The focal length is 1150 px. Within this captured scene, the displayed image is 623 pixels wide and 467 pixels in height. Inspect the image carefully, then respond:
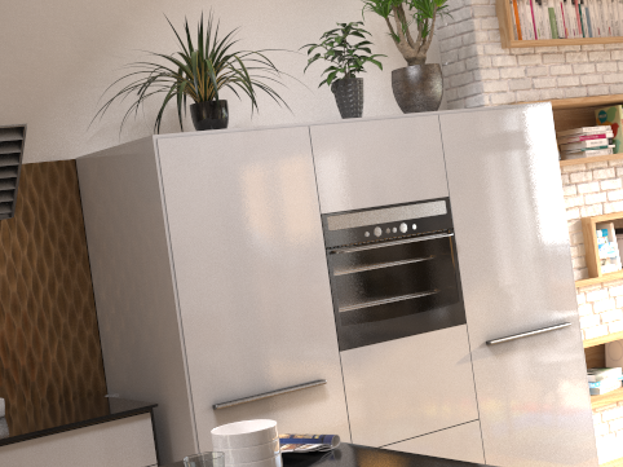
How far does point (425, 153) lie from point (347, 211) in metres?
0.54

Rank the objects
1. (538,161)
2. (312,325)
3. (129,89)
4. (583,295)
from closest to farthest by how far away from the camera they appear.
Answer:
(312,325) → (129,89) → (538,161) → (583,295)

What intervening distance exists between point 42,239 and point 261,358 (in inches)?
45.2

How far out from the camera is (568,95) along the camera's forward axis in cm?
658

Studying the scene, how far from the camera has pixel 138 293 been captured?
15.7ft

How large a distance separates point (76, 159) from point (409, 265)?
1577 mm

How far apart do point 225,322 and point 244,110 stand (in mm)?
1424

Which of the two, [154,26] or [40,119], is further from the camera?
[154,26]

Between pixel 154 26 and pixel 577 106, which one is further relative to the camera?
pixel 577 106

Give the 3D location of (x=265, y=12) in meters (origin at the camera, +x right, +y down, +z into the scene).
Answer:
(-0.23, -1.12, 5.79)

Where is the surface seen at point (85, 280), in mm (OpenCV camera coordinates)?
(-1021, 211, 5145)

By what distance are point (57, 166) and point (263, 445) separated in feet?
8.12

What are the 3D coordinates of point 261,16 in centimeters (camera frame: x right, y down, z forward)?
(-25, -110, 577)

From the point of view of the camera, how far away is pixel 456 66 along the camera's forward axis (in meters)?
6.35

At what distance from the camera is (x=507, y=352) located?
551 cm

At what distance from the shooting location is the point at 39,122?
5.06 m

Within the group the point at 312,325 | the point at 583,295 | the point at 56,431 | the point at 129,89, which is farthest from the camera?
the point at 583,295

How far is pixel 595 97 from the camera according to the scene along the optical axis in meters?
6.61

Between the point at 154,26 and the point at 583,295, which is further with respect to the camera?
the point at 583,295

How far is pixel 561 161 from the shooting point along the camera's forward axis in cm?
642

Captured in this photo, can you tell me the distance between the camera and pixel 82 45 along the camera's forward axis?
5.20 meters

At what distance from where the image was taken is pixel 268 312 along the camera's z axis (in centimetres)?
476

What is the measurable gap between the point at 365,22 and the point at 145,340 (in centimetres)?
231
